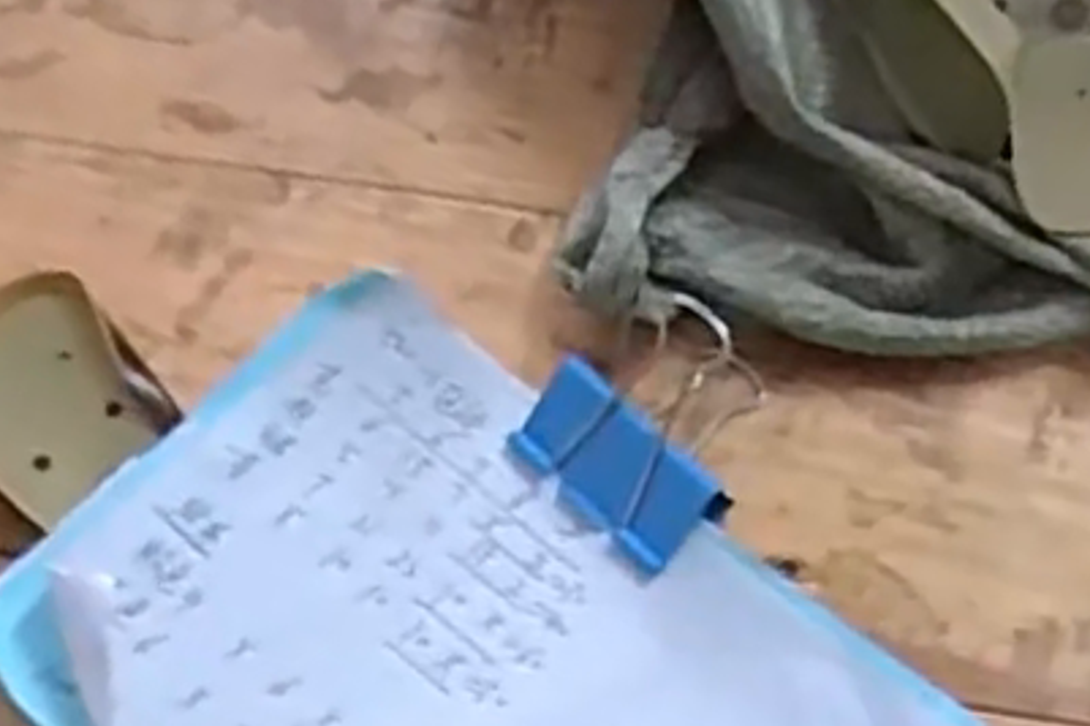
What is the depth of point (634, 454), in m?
0.381
